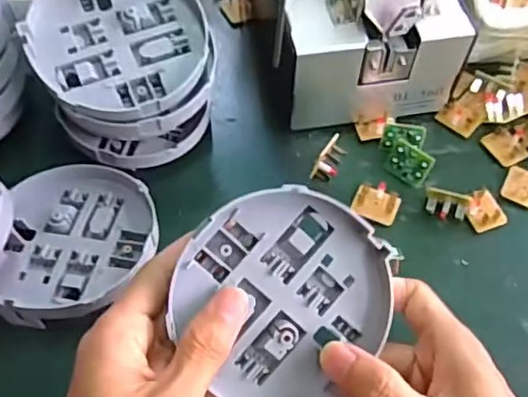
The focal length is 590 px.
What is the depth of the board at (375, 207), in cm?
40.5
